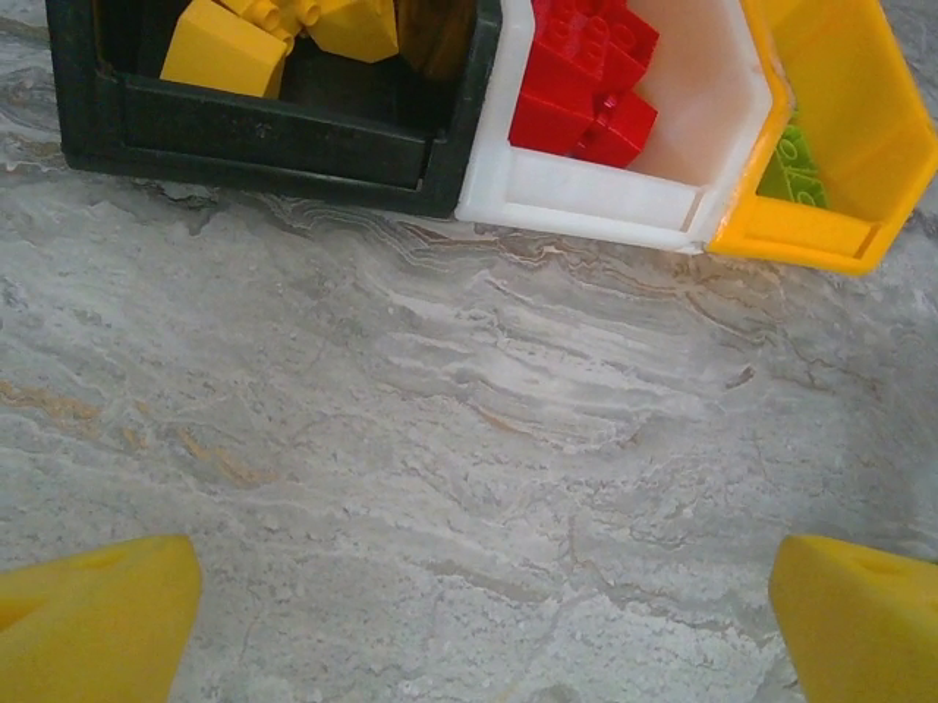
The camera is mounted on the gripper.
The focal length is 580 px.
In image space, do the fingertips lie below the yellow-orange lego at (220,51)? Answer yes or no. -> Yes.
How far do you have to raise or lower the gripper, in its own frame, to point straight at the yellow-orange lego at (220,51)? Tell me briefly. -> 8.0 cm up relative to the gripper axis.
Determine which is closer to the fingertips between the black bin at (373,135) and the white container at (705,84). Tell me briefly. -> The black bin is the nearer one.
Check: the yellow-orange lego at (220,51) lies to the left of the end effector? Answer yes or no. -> yes
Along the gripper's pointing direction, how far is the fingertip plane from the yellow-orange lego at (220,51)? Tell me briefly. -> 14.3 cm from the fingertips.
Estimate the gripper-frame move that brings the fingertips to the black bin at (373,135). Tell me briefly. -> You'd move 3.7 cm left, 5.5 cm up and 13.1 cm forward.
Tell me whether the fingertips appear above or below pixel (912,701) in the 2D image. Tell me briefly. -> The fingertips appear above pixel (912,701) in the 2D image.
